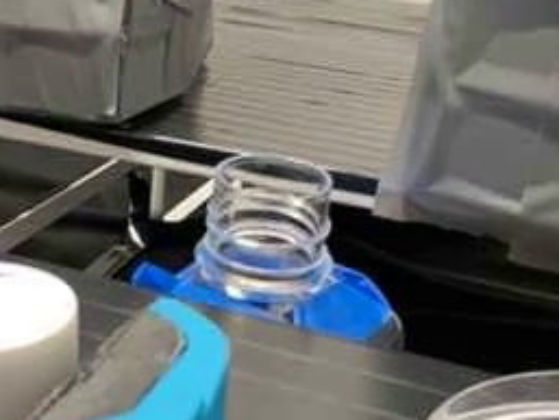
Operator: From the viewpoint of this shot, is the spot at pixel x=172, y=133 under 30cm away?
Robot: no
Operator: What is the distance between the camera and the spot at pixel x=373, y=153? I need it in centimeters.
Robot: 39.2cm
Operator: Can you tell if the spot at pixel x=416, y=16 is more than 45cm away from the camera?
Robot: yes
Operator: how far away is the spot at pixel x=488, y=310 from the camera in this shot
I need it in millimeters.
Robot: 605mm
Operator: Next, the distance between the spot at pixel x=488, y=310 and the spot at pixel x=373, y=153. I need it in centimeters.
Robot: 24.7cm
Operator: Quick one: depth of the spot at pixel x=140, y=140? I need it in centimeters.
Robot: 38.3cm
